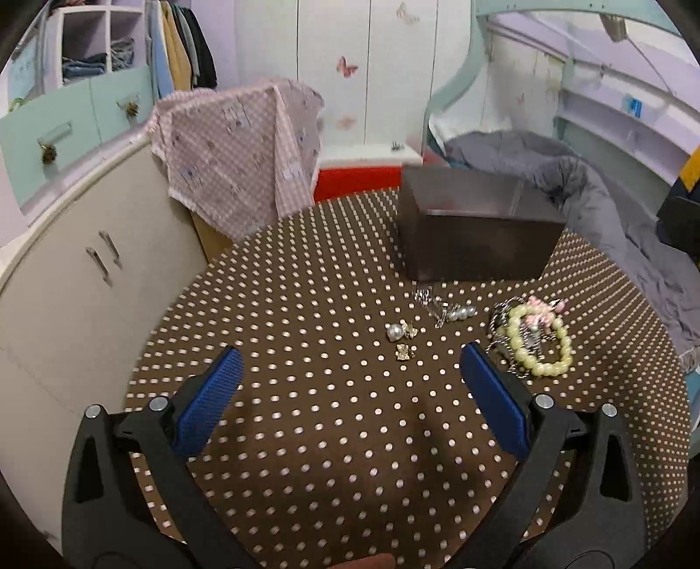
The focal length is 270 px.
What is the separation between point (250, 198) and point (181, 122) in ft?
1.281

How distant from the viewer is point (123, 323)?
530mm

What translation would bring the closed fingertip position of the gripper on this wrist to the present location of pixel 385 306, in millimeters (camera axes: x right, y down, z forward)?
(26, -8, 72)

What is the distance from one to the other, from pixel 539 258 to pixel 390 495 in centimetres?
22.3

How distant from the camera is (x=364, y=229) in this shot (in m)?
0.279

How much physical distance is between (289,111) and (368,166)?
60.9 cm

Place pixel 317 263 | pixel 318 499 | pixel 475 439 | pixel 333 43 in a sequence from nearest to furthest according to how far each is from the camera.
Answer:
pixel 318 499 → pixel 475 439 → pixel 317 263 → pixel 333 43

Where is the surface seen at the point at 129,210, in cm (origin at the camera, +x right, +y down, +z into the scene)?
(-65.0, -17.7, 57.6)

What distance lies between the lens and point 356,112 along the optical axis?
140.5cm

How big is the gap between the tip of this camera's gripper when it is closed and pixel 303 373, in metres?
0.053

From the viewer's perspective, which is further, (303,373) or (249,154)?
(249,154)

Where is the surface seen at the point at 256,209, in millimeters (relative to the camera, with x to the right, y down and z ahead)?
(-347, -223, 923)

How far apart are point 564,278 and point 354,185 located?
1238mm

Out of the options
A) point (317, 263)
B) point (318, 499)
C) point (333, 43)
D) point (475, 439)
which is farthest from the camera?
point (333, 43)

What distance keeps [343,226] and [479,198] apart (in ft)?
0.467

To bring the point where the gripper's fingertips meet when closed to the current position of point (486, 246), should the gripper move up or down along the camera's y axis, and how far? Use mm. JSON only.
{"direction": "up", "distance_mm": 54}

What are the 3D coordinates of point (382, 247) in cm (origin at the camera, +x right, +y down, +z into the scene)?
(2.9, -2.2, 25.7)

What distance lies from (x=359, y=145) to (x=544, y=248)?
1.504 metres

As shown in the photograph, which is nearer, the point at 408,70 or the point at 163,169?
the point at 163,169

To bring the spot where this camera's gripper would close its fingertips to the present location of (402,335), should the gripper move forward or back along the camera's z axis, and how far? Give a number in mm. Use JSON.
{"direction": "forward", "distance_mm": 46}

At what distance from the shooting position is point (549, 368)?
0.143 m

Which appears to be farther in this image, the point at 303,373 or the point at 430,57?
the point at 430,57

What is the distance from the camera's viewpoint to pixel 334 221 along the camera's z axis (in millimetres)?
289

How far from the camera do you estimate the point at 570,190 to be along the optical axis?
30.94 inches

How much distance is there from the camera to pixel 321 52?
1.126 m

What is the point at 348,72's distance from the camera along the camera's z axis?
122.9cm

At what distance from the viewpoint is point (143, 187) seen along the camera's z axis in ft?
2.093
